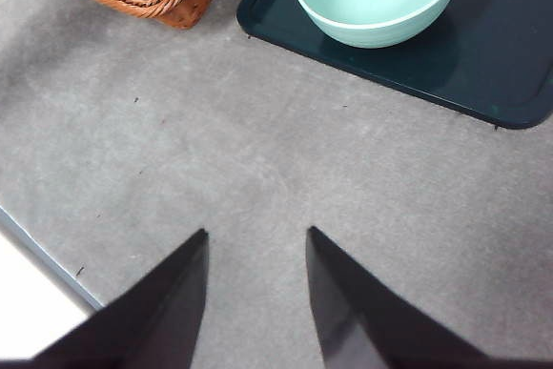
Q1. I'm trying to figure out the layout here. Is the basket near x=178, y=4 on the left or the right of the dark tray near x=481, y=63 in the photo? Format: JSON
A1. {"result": "left"}

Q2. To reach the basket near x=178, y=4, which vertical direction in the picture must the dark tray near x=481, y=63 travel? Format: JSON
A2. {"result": "up"}

